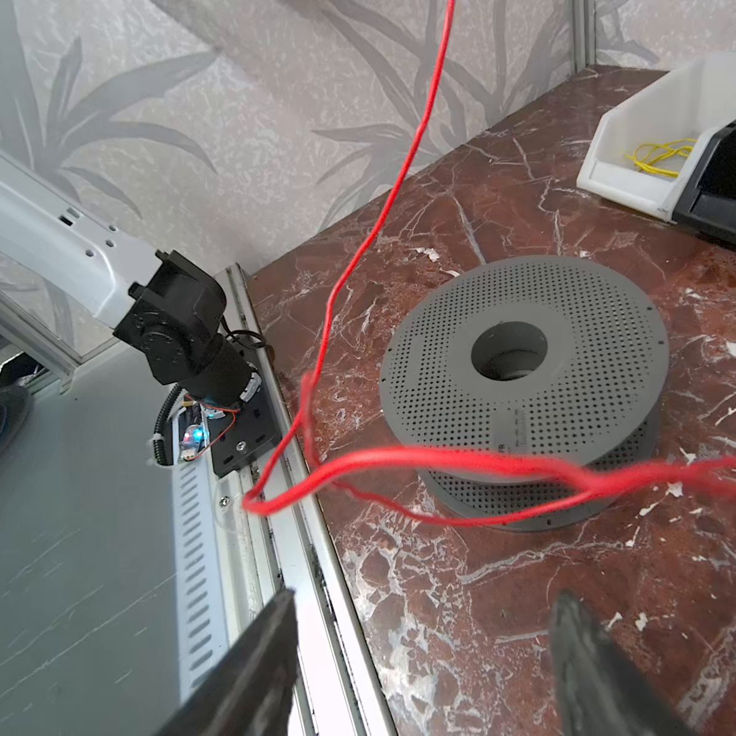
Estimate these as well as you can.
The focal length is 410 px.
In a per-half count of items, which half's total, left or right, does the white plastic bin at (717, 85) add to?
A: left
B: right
B
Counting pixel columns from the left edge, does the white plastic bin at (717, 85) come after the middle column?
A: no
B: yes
B
